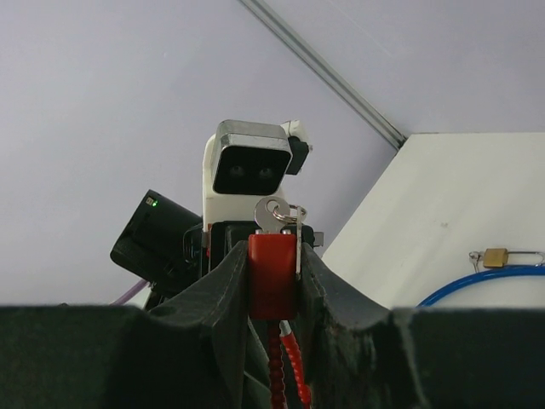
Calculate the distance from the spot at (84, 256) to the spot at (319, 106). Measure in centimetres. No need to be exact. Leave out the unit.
68
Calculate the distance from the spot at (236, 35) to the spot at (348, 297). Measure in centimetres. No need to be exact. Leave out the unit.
81
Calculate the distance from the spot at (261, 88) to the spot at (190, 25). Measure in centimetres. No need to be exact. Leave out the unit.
20
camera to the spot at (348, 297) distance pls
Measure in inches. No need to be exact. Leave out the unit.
3
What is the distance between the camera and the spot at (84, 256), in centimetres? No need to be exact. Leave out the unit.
78
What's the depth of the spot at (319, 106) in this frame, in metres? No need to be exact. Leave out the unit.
0.85
